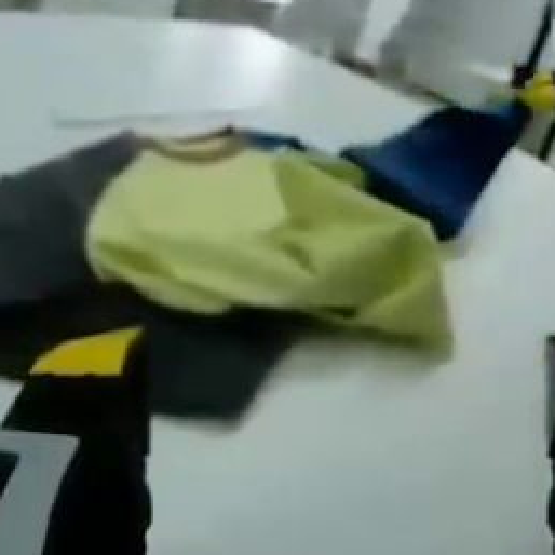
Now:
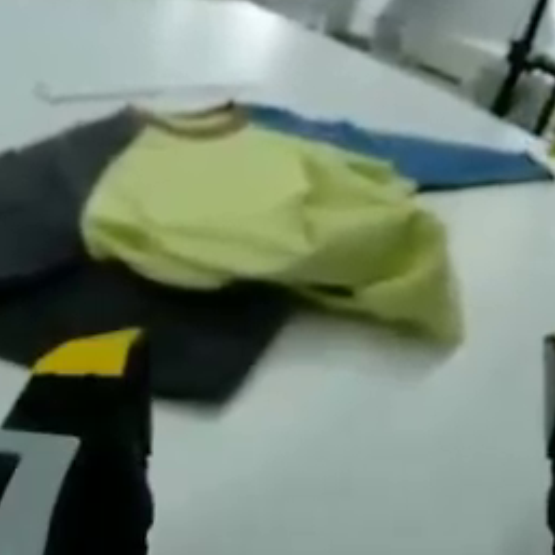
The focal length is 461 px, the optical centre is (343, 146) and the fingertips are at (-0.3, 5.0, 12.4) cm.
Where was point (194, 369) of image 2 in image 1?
[200, 384]
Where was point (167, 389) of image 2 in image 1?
[172, 406]
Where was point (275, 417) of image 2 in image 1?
[282, 437]
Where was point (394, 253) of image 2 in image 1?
[393, 269]
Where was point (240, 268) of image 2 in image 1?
[244, 293]
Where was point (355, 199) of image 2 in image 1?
[353, 219]
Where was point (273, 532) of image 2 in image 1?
[279, 546]
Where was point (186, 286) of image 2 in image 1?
[192, 309]
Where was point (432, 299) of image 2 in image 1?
[434, 311]
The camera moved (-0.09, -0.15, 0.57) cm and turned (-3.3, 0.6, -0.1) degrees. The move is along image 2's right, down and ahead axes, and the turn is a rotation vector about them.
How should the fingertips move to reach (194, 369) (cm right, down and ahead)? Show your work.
Same point in image 1: (200, 384)
Lens distortion: too large to triangulate
Depth ≈ 19.4 cm
Right of the camera ≈ -7.1 cm
Down from the camera ≈ 10.7 cm
Offset = (right, down, depth) - fingertips = (-7.1, 10.7, 19.4) - (-0.3, 5.0, 12.4) = (-6.8, 5.7, 7.0) cm
If I closed now, would that point be between the fingertips? no
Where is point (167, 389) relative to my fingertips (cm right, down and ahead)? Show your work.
Same point in image 1: (172, 406)
Lens distortion: too large to triangulate
Depth ≈ 17.7 cm
Right of the camera ≈ -8.0 cm
Down from the camera ≈ 11.1 cm
Offset = (right, down, depth) - fingertips = (-8.0, 11.1, 17.7) - (-0.3, 5.0, 12.4) = (-7.7, 6.1, 5.3) cm
If I closed now, would that point be between the fingertips? no
